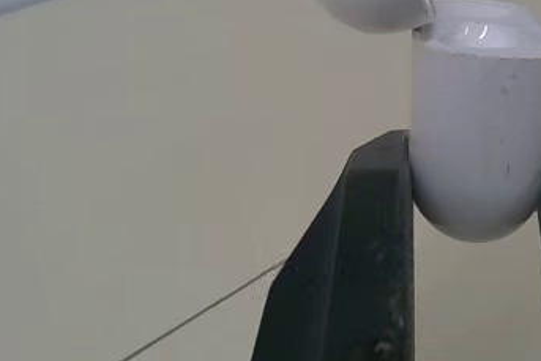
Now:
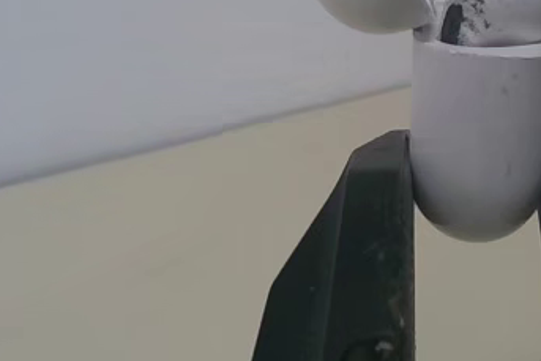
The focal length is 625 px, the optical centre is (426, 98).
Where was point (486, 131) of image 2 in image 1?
moved
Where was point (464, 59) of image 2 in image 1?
moved
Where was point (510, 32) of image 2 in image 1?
moved
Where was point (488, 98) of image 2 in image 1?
moved
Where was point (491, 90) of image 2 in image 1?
moved
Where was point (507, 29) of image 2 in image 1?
moved
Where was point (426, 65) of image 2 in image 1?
moved
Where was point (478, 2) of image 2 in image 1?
moved
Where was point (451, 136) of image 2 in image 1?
moved
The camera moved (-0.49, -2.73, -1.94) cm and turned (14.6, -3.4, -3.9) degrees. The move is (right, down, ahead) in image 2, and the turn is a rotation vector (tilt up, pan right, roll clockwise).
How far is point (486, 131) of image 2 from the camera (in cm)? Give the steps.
In image 1: it moved, so can't triangulate
Depth by eye ≈ 7.9 cm
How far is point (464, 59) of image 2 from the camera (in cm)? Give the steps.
In image 1: it moved, so can't triangulate
Depth by eye ≈ 7.7 cm
